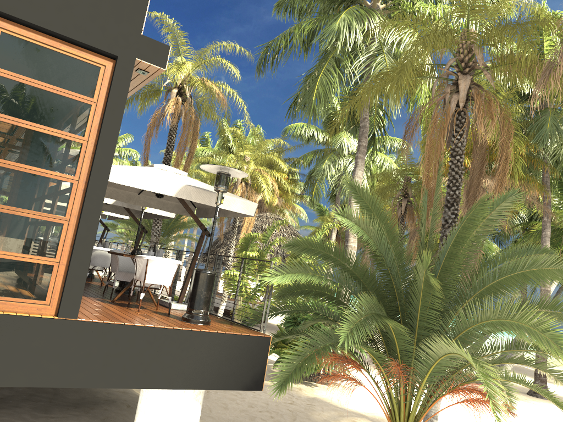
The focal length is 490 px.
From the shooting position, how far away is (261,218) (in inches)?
1074

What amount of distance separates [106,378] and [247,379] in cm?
181

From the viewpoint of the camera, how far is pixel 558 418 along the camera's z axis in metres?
15.0

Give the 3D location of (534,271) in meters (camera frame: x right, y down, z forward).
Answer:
(3.30, 0.91, 6.36)

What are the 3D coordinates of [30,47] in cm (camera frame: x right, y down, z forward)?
(-263, -162, 512)

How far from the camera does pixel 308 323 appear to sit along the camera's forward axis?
9.02 metres

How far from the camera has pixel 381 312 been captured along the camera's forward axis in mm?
6351

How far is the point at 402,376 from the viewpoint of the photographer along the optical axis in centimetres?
690

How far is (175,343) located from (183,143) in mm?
16038

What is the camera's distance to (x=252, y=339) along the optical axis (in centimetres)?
637

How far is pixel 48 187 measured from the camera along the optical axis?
517cm

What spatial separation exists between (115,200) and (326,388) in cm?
707

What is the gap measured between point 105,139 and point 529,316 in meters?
5.25

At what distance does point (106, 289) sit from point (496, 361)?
709 cm

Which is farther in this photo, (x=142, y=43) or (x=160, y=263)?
(x=160, y=263)

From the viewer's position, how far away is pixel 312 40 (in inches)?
672

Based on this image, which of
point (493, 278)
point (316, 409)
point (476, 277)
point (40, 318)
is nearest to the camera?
point (40, 318)

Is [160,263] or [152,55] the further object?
[160,263]

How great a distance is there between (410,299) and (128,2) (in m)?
5.38

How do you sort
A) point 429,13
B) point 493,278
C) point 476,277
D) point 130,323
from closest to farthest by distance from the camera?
point 130,323
point 493,278
point 476,277
point 429,13

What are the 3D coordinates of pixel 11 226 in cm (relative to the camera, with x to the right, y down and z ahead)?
(-275, 25, 496)

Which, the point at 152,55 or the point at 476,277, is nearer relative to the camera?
the point at 152,55

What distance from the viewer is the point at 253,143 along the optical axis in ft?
140
